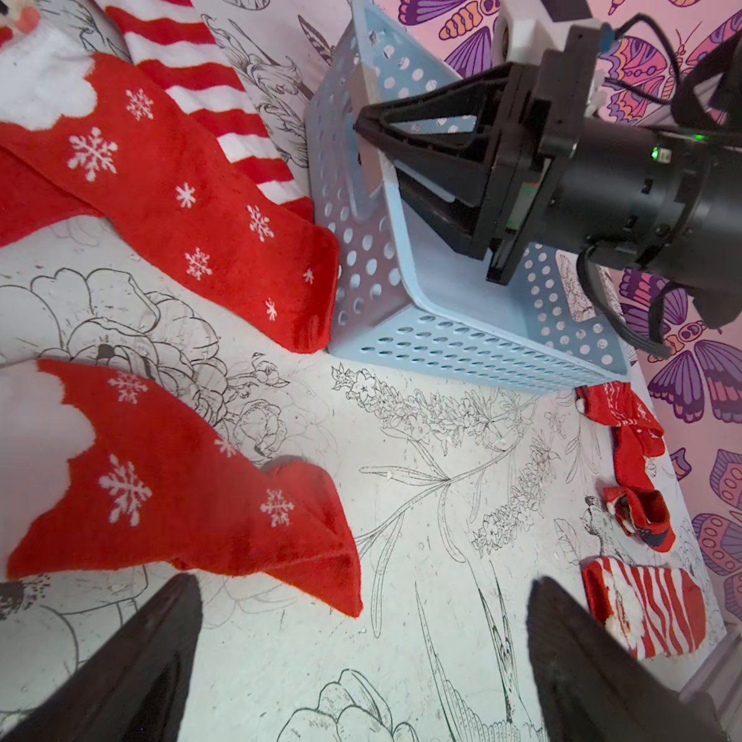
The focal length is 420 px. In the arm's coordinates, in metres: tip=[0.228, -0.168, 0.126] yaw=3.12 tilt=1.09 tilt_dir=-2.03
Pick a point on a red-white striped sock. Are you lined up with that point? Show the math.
Red-white striped sock: pixel (174, 50)
Spot straight below the gripper: (188, 594)
Offset right in the image ~ -0.067 m
Offset up in the image ~ 0.270 m
Image right, in the arm's axes = (cos(yaw), sin(yaw)) = (cos(3.12), sin(3.12)) = (-1.000, 0.022)
Image up, in the arm's axes = (-sin(yaw), cos(yaw)) = (-0.022, -1.000)
Move = offset right * image right + offset up * image up = -0.067 * (-1.000, 0.022) + 0.270 * (-0.022, -1.000) = (0.061, -0.271) m
New position = tip + move = (0.228, -0.168) + (0.061, -0.271) = (0.289, -0.439) m
Distance to move = sqrt(0.061**2 + (-0.271)**2) = 0.278 m
Lined up (within 0.02 m)? 0.278 >= 0.02, so no
